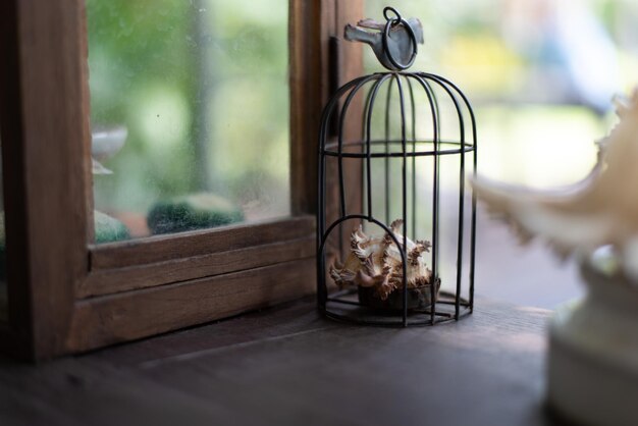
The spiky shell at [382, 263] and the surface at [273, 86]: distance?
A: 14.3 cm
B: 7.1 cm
A
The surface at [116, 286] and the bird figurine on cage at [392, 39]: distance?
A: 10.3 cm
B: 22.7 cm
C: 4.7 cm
B
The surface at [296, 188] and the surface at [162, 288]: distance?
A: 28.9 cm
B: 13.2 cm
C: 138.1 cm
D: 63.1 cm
B
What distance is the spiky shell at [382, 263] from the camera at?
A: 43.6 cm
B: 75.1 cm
B
